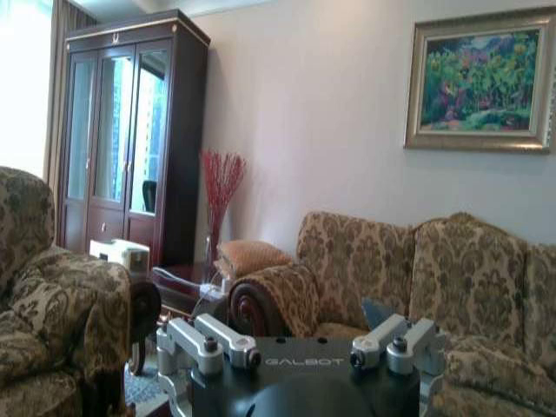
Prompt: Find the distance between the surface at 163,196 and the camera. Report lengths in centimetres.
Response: ~233.2 centimetres

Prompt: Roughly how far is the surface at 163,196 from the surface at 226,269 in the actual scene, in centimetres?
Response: ~79.3 centimetres

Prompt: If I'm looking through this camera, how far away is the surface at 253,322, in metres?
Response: ~1.387 metres

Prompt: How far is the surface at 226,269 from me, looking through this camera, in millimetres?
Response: ~1979 millimetres

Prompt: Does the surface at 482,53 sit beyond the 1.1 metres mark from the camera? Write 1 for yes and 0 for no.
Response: 1

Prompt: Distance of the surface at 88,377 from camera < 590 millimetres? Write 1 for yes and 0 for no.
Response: 0

